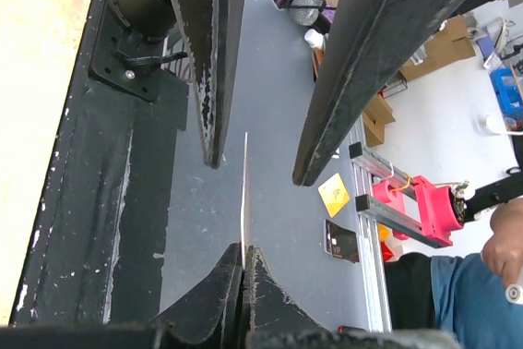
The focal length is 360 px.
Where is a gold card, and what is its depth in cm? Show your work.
Pixel: (334, 193)
Endpoints: (327, 181), (341, 209)
Apparent size = √((341 − 327)² + (209 − 181)²) = 31 px
True size ≈ 5.5 cm
Distance = focal length × true size / apparent size = 360 × 5.5 / 31 = 63.9 cm
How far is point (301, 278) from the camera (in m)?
0.49
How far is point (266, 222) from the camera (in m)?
0.47
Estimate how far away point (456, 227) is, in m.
0.81
